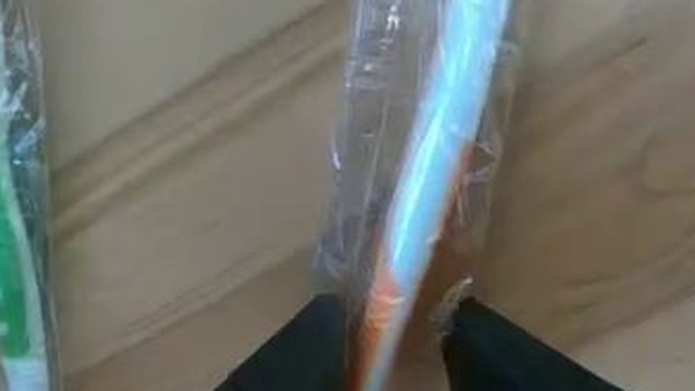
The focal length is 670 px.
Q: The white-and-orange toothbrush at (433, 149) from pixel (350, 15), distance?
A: 0.9 inches
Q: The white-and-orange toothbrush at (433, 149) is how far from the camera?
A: 4.0 inches
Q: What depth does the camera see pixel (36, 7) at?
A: 4.1 inches
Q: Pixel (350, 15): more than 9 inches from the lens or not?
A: no
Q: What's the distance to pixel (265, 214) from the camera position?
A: 4.3 inches
